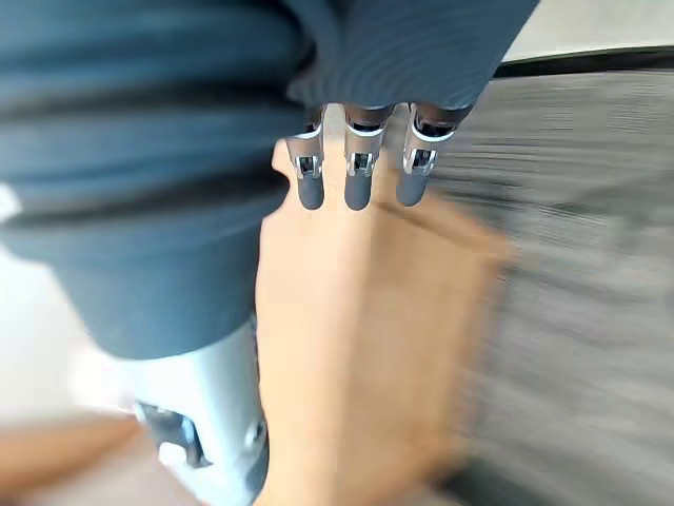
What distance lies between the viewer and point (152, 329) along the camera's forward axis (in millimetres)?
70

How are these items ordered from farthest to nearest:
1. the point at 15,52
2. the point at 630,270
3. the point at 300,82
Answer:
1. the point at 630,270
2. the point at 300,82
3. the point at 15,52

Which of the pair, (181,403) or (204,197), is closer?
(204,197)

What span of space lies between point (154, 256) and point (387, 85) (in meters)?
0.061

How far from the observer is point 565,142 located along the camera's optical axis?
1.829 feet

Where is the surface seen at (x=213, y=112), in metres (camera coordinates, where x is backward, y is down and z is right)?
(-0.049, -0.024, -0.018)

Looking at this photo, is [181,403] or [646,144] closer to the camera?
[181,403]

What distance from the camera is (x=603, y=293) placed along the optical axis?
499 mm

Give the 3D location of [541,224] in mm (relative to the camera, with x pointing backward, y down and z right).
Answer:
(-578, -75, 387)

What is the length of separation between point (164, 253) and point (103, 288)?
1.6 centimetres

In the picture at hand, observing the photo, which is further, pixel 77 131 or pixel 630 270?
pixel 630 270

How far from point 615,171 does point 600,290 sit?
7.63 inches

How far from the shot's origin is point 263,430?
0.122 metres

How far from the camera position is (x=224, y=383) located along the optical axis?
3.31 inches

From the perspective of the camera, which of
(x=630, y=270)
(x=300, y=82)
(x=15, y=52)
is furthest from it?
(x=630, y=270)

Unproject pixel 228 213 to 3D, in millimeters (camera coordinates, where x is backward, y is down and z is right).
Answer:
(-60, -10, -19)

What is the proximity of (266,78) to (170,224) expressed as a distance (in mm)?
30

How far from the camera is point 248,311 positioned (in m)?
0.083

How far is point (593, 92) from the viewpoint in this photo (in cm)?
53.4

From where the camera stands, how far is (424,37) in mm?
62

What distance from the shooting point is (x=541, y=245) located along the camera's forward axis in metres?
0.573

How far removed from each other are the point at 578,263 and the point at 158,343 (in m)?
0.646
